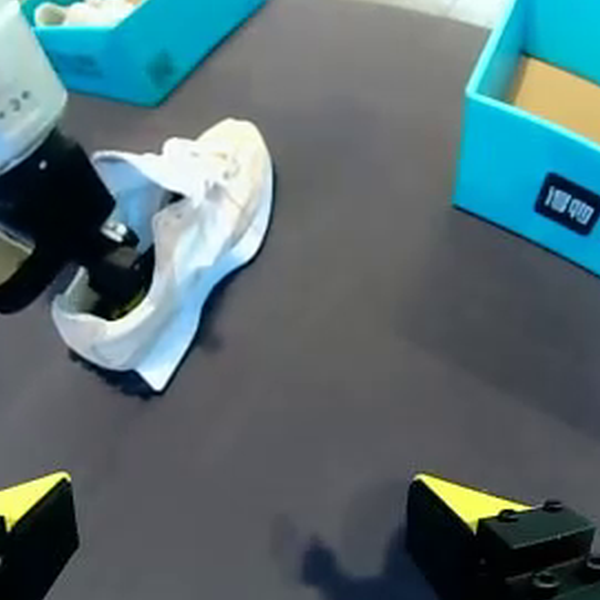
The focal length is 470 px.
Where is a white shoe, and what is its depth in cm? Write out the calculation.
Pixel: (209, 233)
Edges: (133, 371), (193, 139)
Size in the image = √((193 - 133)² + (371 - 139)²) = 240 px
Physical size ≈ 21.4 cm
Distance = focal length × physical size / size in the image = 470 × 21.4 / 240 = 41.9 cm
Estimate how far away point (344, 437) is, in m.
0.360
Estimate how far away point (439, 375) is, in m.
0.357
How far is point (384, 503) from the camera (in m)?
0.330
